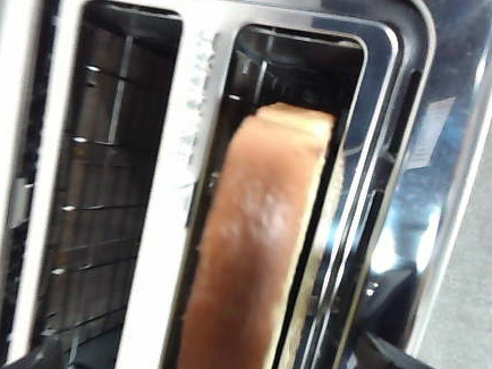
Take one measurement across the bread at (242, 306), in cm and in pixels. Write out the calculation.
Physical size: about 2.0 cm
Edges: (190, 294), (283, 316)
Apparent size = sqrt((283 - 190)^2 + (316 - 294)^2) = 96 px
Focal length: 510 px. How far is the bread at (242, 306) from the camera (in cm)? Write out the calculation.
Distance = focal length * physical size / apparent size = 510 * 2.0 / 96 = 10.6 cm
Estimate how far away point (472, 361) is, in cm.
30.2
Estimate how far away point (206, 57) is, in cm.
14.8
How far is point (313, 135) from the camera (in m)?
0.111
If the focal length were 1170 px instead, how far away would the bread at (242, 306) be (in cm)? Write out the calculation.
Distance = focal length * physical size / apparent size = 1170 * 2.0 / 96 = 24.4 cm
